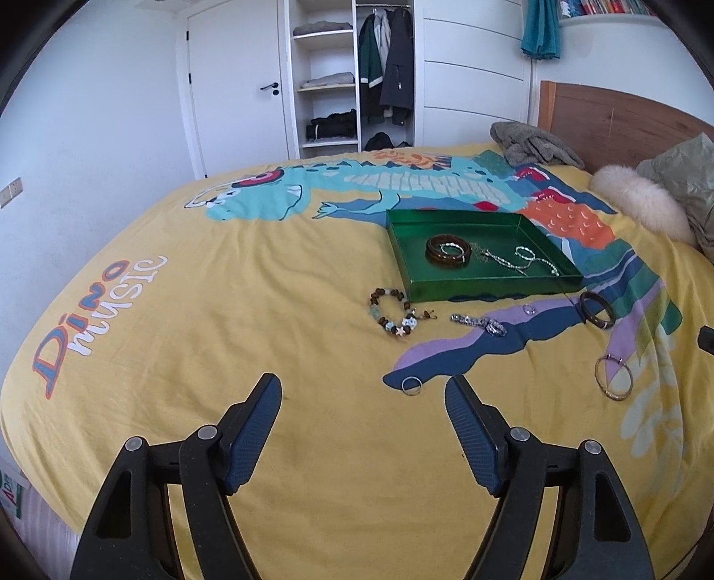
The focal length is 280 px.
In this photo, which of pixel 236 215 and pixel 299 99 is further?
pixel 299 99

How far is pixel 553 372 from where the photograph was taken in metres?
0.255

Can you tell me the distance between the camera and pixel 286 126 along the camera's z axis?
1.779 metres

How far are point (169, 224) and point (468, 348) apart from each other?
0.788 m

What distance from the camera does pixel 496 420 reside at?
76mm

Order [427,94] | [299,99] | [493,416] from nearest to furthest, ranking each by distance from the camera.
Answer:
[493,416] < [427,94] < [299,99]

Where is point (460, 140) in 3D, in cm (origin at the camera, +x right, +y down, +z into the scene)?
(58.4, -98.2, 136.8)

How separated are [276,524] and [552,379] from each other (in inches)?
12.27

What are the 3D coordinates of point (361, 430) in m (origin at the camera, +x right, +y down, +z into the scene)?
(-0.001, 0.115, 0.232)

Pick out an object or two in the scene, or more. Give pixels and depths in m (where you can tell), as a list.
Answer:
- bangle [446,250]
- beaded bracelet [392,312]
- wardrobe [348,75]: 1.261 m
- chain [510,264]
- tray [487,286]: 0.339 m
- small ring [412,384]

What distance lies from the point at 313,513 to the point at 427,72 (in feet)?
5.820

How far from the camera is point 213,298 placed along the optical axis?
36.6 cm

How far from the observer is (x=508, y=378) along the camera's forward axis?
258 millimetres

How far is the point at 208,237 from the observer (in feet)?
1.678

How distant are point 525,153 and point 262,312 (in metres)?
0.973

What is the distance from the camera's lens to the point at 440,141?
1383mm

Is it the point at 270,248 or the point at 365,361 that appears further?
the point at 270,248

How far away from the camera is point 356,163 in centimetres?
88.4
